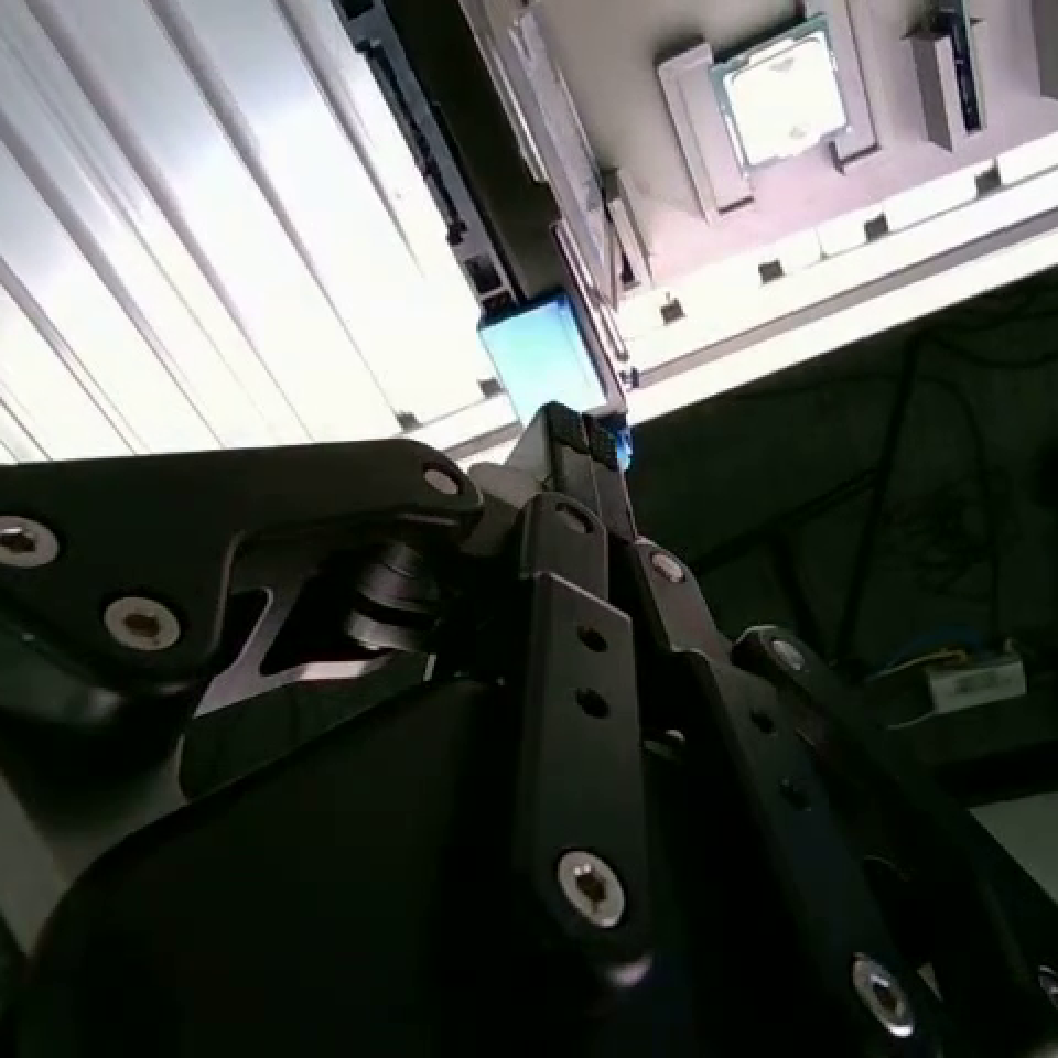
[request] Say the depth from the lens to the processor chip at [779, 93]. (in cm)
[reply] 28.0
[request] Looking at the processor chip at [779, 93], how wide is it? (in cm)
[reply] 3.6
